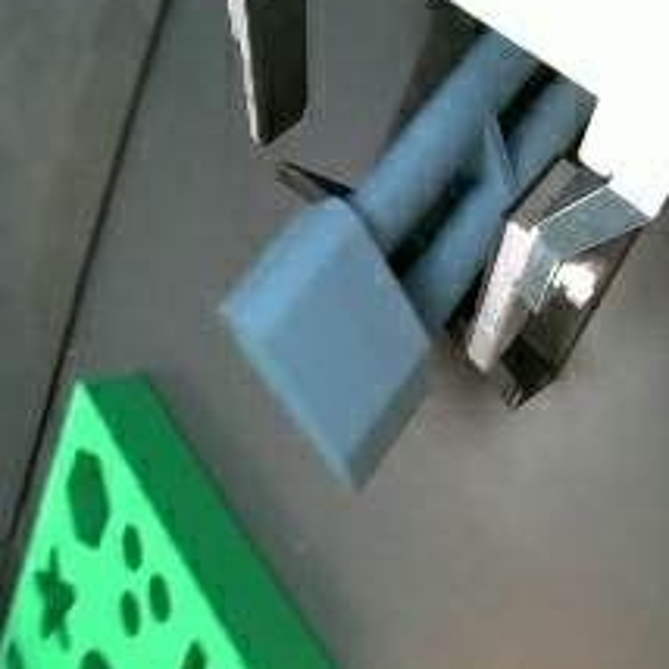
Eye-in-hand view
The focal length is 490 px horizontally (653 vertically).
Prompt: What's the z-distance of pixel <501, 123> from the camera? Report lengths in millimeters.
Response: It's about 223 mm away.

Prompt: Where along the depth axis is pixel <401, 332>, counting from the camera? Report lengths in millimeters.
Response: Roughly 150 mm.

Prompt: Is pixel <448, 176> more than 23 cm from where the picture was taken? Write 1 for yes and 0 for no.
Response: 0

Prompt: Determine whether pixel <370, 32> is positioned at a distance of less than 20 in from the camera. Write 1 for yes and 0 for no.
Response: 1

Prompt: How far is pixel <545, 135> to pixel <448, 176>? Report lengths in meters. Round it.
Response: My estimate is 0.05 m.

